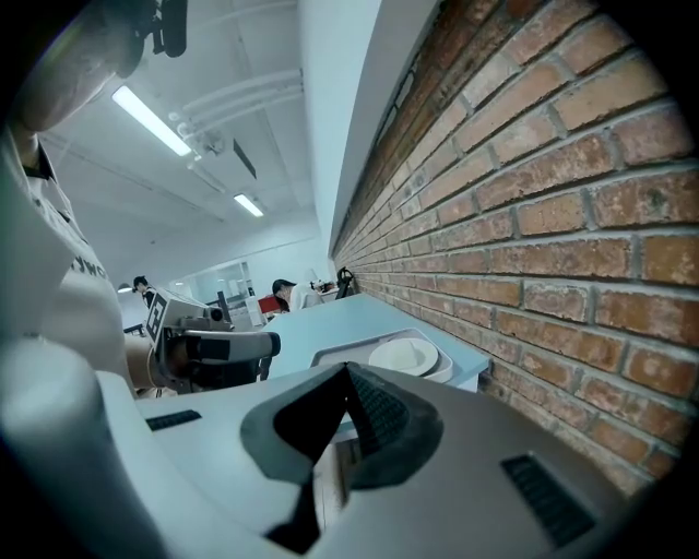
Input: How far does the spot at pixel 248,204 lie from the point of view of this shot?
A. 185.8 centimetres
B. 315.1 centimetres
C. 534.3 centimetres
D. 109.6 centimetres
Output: B
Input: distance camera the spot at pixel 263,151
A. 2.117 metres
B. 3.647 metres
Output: A
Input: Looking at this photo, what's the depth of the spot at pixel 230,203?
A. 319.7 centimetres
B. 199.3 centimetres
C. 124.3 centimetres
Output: A
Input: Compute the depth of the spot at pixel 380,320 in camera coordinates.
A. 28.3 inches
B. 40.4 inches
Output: A
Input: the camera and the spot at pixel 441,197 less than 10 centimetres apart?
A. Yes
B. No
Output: B
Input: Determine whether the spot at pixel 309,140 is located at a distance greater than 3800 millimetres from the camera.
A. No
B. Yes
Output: A
